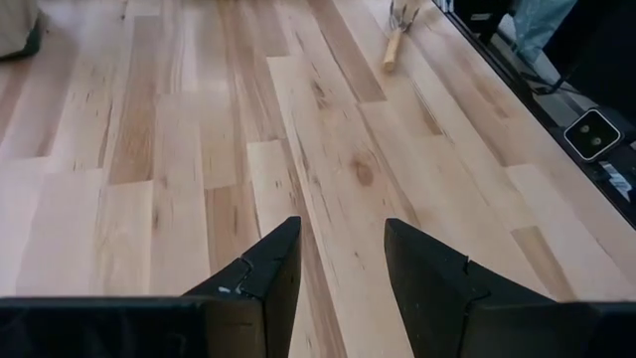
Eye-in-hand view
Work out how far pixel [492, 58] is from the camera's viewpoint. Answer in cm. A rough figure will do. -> 48 cm
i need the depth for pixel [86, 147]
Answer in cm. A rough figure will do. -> 31 cm
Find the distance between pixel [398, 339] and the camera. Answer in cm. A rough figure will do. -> 24 cm
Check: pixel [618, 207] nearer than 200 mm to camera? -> no
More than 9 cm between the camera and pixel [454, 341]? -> no
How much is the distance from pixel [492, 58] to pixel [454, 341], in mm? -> 528 mm
